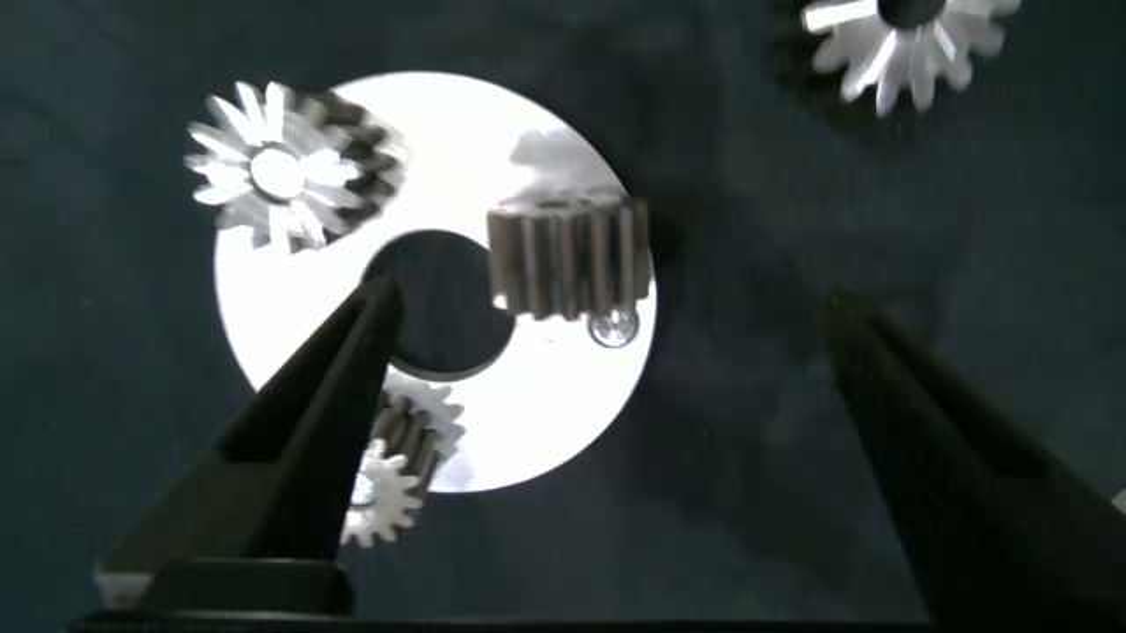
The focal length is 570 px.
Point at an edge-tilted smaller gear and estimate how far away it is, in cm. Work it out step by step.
Pixel: (569, 238)
Edge pixels: (489, 259), (647, 253)
Size in the image = √((647 - 489)² + (259 - 253)²) = 158 px
Real size ≈ 3.9 cm
Depth = focal length × real size / size in the image = 570 × 3.9 / 158 = 14.1 cm
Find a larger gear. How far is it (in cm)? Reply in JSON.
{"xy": [898, 58], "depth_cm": 13.4}
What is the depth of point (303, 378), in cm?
9.3
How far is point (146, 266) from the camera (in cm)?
18.2
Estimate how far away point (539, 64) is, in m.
0.16
